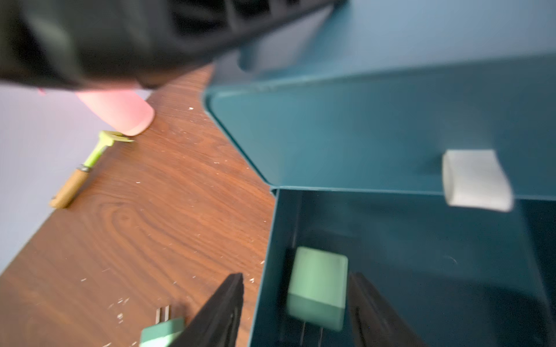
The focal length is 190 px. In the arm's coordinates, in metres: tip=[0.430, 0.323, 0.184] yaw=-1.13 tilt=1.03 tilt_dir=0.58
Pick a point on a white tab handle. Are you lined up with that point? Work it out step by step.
White tab handle: pixel (475, 179)
Going straight down, the gripper lands at: (302, 290)
Error right in the image: about 0.073 m
Error up in the image: about 0.026 m
Image right, in the arm's axes = (cos(yaw), sin(yaw)) = (cos(-1.13), sin(-1.13)) = (0.427, -0.904)
Image up, in the arm's axes = (-sin(yaw), cos(yaw)) = (0.904, 0.427)
Move = error right * image right + error up * image up = 0.073 * (0.427, -0.904) + 0.026 * (0.904, 0.427) = (0.055, -0.055) m
Target = tip + move = (0.430, 0.323) + (0.055, -0.055) = (0.485, 0.268) m
Distance to move = sqrt(0.055^2 + (-0.055)^2) = 0.078 m
Lined up (within 0.02 m)? 0.078 >= 0.02, so no
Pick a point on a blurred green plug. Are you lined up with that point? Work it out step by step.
Blurred green plug: pixel (317, 286)
Going straight down, the gripper lands at: (302, 290)
Error right in the image: about 0.011 m
Error up in the image: about 0.002 m
Image right, in the arm's axes = (cos(yaw), sin(yaw)) = (cos(-1.13), sin(-1.13)) = (0.427, -0.904)
Image up, in the arm's axes = (-sin(yaw), cos(yaw)) = (0.904, 0.427)
Move = error right * image right + error up * image up = 0.011 * (0.427, -0.904) + 0.002 * (0.904, 0.427) = (0.007, -0.009) m
Target = tip + move = (0.430, 0.323) + (0.007, -0.009) = (0.437, 0.314) m
Distance to move = sqrt(0.007^2 + (-0.009)^2) = 0.011 m
Lined up (within 0.02 m)? 0.011 < 0.02, so yes
